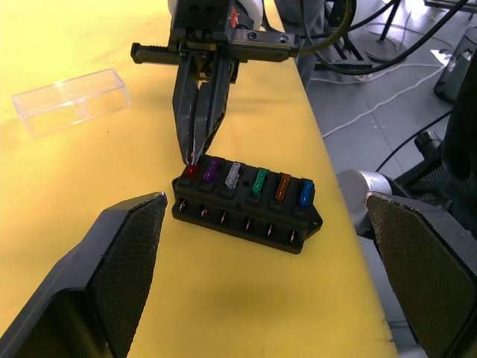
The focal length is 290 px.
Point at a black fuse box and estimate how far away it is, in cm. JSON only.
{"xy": [261, 219], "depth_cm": 18.7}
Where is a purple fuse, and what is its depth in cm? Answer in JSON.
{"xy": [209, 175], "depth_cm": 19.3}
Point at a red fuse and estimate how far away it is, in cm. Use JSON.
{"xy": [285, 178], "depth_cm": 19.6}
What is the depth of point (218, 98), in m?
0.188
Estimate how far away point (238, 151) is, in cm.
26.0
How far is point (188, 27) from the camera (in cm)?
18.5
